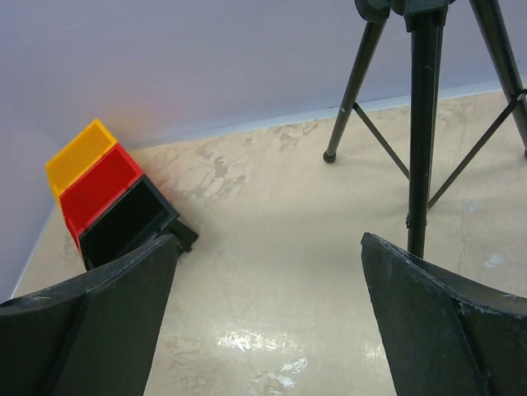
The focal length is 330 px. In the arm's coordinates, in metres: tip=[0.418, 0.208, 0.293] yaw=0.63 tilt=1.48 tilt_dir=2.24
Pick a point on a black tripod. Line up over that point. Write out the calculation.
Black tripod: pixel (425, 16)
Going straight down, the gripper lands at: (361, 347)
Offset right in the picture ≈ 0.095 m
Offset up in the picture ≈ 0.105 m
Picture right, in the arm's axes = (cos(yaw), sin(yaw)) = (cos(0.63), sin(0.63)) = (0.808, 0.589)
Picture up, in the arm's axes = (-sin(yaw), cos(yaw)) = (-0.589, 0.808)
Move = offset right × picture right + offset up × picture up = 0.095 × (0.808, 0.589) + 0.105 × (-0.589, 0.808) = (0.015, 0.141) m
New position = tip + move = (0.418, 0.208) + (0.015, 0.141) = (0.433, 0.349) m
Distance to move = √(0.015² + 0.141²) = 0.142 m
Lined up before moving (within 0.02 m)? 0.142 ≥ 0.02, so no
